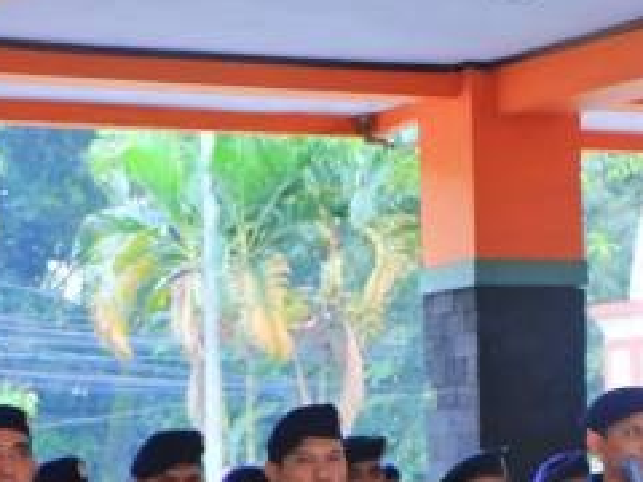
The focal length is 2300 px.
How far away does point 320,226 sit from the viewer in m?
28.9

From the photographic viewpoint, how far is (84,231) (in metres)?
31.4

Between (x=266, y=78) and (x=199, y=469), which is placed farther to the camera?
(x=266, y=78)

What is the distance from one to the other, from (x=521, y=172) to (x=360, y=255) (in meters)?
18.6

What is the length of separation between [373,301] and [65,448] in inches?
396

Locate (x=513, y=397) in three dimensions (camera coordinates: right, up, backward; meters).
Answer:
(0.96, -0.78, -11.48)

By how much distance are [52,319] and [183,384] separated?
2402 millimetres

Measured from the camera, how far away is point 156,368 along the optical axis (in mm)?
37181

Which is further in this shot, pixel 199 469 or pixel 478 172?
pixel 478 172

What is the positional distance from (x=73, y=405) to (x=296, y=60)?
83.5 feet

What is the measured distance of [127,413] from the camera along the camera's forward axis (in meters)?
36.7

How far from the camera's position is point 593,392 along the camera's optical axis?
3392cm

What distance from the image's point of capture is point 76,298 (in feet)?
119

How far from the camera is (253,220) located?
28266 mm

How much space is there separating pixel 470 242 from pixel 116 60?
76.6 inches

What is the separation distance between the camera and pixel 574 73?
10995 mm

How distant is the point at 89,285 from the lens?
31985 mm

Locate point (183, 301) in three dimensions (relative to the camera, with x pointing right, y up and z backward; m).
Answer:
(-1.72, -0.76, -28.93)

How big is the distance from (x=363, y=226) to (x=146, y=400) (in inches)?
394

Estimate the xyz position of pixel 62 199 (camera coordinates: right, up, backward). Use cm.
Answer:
(-400, 63, -3621)
